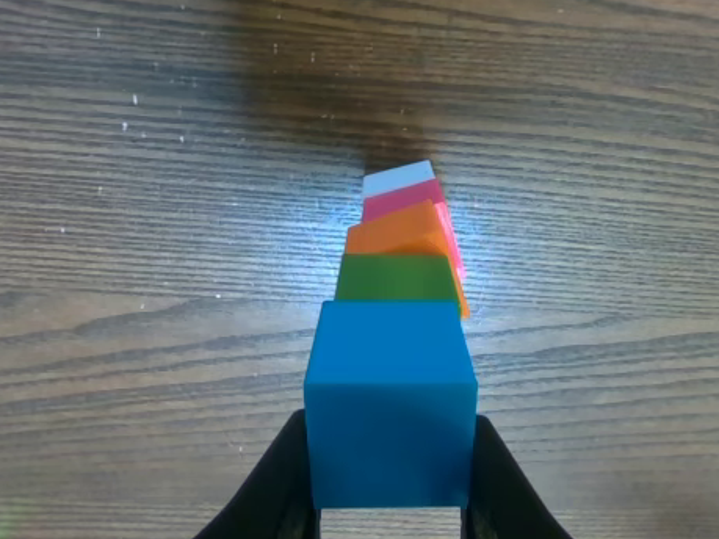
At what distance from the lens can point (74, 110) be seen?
188mm

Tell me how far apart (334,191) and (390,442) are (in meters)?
0.13

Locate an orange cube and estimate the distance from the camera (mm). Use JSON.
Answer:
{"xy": [401, 231], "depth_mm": 125}

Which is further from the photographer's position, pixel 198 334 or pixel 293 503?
pixel 198 334

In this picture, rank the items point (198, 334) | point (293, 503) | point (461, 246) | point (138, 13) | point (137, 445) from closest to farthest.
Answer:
point (293, 503)
point (138, 13)
point (461, 246)
point (198, 334)
point (137, 445)

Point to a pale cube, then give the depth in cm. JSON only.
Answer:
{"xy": [398, 180], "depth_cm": 17.6}

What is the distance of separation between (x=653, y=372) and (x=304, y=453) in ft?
0.67

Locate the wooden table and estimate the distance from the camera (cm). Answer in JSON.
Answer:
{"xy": [86, 170], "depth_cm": 19.7}

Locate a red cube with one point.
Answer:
[434, 195]

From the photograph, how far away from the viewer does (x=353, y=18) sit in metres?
0.17

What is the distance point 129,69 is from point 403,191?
4.14 inches

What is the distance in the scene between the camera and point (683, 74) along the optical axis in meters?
0.17

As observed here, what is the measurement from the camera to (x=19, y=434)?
250 millimetres

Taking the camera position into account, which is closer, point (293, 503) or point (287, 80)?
point (293, 503)

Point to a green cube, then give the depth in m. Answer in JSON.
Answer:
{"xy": [398, 276], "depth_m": 0.107}

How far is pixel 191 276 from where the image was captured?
214 mm

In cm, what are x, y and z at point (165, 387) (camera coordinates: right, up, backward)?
(-8.7, -5.3, -23.6)

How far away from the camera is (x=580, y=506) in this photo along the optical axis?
25.6 cm

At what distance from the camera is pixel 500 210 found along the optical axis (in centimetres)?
19.8

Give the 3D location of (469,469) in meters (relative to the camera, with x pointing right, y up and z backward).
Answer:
(0.017, -0.031, -0.078)

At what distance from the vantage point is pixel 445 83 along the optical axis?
180mm

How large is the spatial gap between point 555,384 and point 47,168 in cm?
22.6

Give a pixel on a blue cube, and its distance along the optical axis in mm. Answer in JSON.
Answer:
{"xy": [390, 381], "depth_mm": 75}
